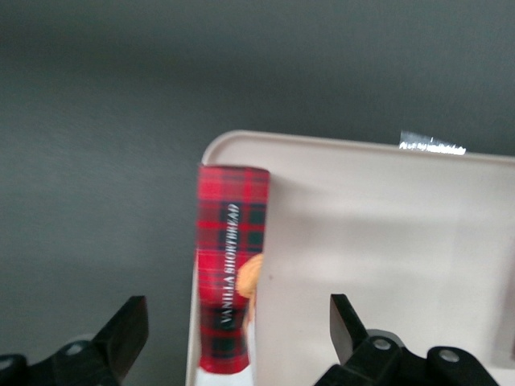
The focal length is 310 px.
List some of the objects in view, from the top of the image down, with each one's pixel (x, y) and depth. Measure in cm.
clear tape piece: [410, 141]; 28.4 cm
red plaid shortbread box: [232, 201]; 17.9 cm
white plastic tray: [421, 245]; 29.2 cm

